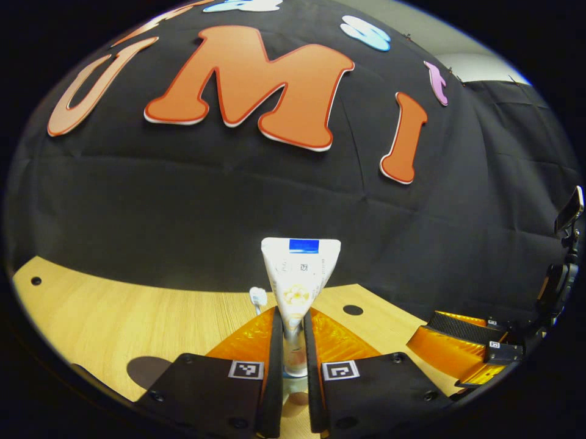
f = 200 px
The distance between the lens and the spot at (313, 162) is 389mm.
The distance between the lens and the spot at (251, 345) is 78mm.
The distance between the lens and the spot at (322, 324) is 101mm.
The distance between the lens and the spot at (176, 264) is 364mm.
The distance between the lens and the spot at (436, 160) is 428mm.
The distance between the lens and the spot at (149, 268) is 344mm.
